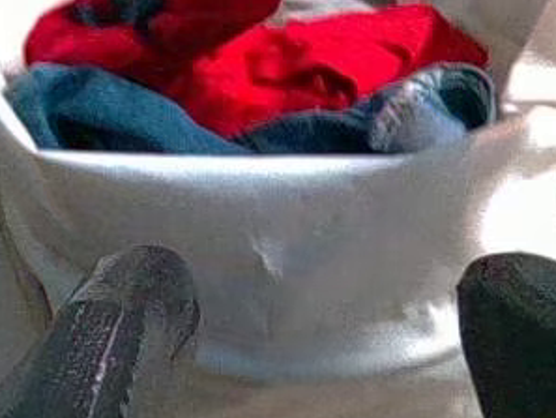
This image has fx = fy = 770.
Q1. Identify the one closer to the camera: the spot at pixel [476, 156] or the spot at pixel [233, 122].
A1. the spot at pixel [476, 156]

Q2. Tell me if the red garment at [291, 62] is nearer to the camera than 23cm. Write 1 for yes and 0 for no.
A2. 0

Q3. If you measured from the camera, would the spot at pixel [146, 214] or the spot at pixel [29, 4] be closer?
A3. the spot at pixel [146, 214]

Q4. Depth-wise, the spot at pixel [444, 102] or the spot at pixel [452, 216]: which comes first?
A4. the spot at pixel [452, 216]

